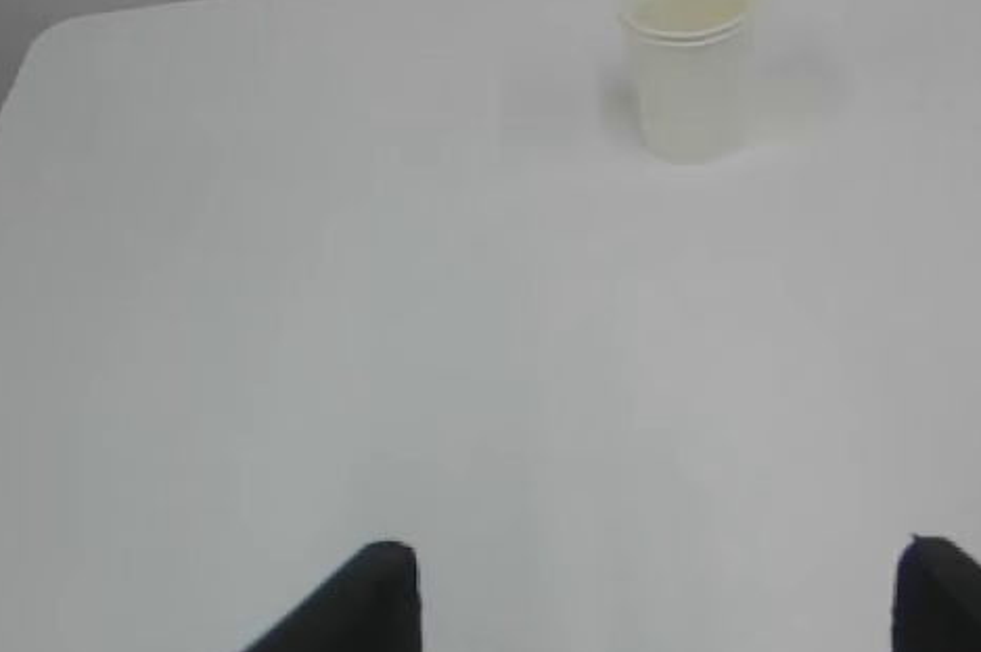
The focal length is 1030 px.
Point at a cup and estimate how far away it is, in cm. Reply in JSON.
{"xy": [687, 9], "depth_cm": 50.8}
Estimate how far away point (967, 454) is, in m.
0.401
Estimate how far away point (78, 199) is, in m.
0.549
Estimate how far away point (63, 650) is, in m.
0.382
